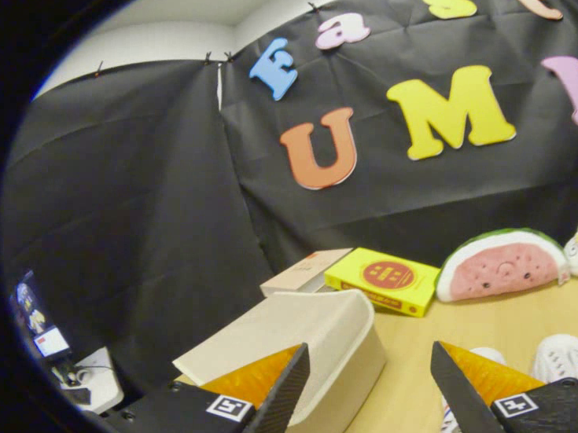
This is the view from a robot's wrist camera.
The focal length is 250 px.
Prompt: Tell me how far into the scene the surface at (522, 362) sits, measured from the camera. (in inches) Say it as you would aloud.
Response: Seven inches.

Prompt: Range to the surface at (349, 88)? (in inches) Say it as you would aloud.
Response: Thirty-two inches.

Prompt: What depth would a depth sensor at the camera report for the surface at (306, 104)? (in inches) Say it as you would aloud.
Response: Thirty-eight inches.

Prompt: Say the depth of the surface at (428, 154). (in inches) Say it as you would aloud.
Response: Twenty-seven inches.

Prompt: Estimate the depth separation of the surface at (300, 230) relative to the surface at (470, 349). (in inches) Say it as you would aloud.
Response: Thirty-one inches.

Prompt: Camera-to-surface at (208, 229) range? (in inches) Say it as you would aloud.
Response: Forty-four inches.

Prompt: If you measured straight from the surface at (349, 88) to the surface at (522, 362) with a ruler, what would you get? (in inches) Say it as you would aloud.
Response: Forty-one inches.

